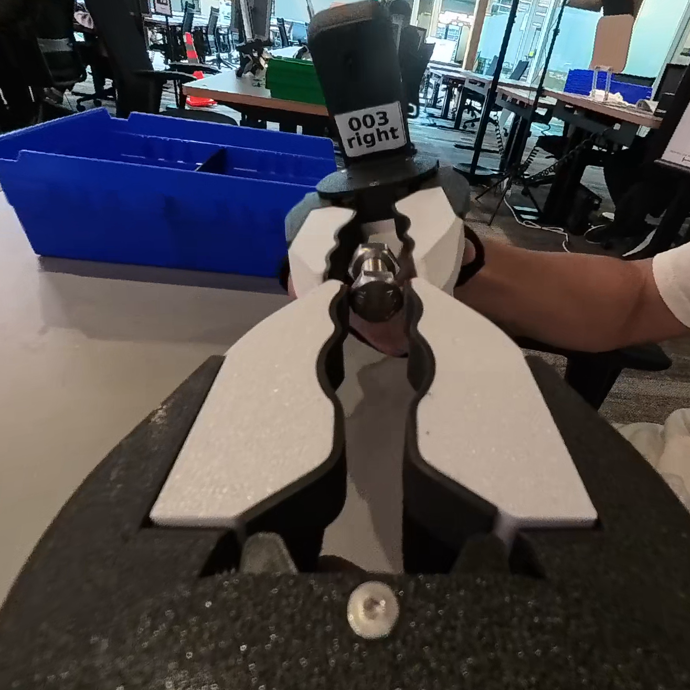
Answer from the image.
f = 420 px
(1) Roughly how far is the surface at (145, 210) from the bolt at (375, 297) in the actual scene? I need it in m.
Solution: The distance is about 0.335 m.
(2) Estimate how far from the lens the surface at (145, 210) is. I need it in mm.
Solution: Approximately 386 mm.
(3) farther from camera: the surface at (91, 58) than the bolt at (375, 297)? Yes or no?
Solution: Yes.
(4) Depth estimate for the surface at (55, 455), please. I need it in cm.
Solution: It's 25.5 cm away.
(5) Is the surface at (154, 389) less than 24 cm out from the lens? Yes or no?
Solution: No.
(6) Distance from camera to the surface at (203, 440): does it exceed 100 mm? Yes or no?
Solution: No.
